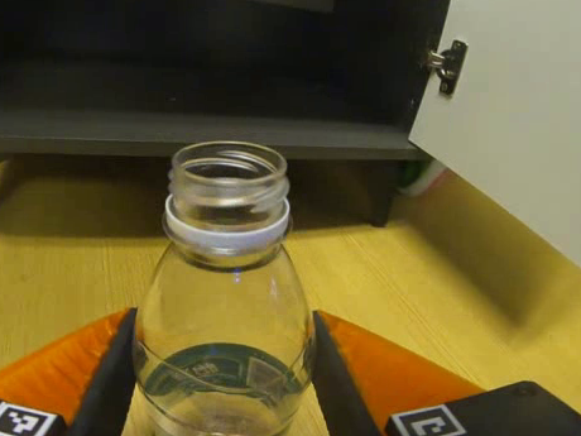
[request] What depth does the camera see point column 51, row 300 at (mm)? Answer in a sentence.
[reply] From the lens, point column 51, row 300 is about 277mm away.
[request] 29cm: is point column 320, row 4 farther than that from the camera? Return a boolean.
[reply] true
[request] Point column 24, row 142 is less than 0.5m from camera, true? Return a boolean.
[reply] true
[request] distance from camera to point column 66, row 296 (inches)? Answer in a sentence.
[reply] Looking through the camera, point column 66, row 296 is about 11in away.
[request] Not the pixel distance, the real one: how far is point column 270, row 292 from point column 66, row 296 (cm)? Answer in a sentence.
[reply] The straight-line distance between point column 270, row 292 and point column 66, row 296 is 25cm.
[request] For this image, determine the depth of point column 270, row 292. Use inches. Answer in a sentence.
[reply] The depth of point column 270, row 292 is 5in.
